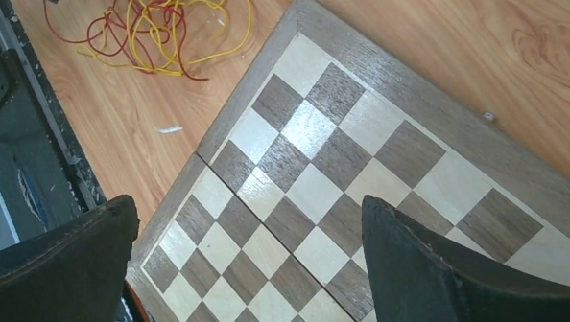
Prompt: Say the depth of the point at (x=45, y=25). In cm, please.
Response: 45.5 cm.

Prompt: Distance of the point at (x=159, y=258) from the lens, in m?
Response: 0.348 m from the camera.

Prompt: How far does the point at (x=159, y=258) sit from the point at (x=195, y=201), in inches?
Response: roughly 2.6 in

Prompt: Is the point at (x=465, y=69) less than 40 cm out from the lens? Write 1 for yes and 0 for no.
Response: 1

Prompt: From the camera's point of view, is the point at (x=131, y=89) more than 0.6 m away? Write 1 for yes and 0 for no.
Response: 0

